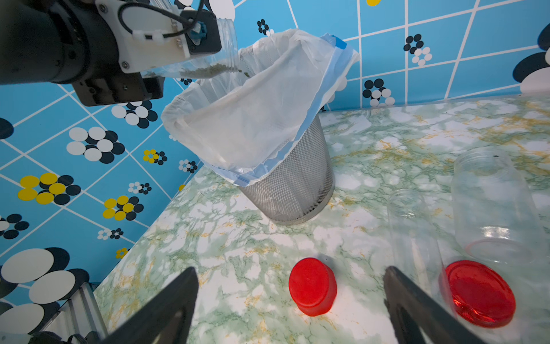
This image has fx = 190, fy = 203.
How far is the white bag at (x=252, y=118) from the tool's pointing line, up or down, in the wrist camera image? 4 centimetres up
Looking at the image, is the wider jar at (x=493, y=202) situated on the gripper's left or right? Right
How far laterally do the gripper fingers have to travel to be aligned with the white bag? 4 centimetres left
distance from fingertips to the slimmer jar at (x=413, y=238)? 29 centimetres
How far should I advance the hand so its fingertips are level with the white bag? 15 centimetres
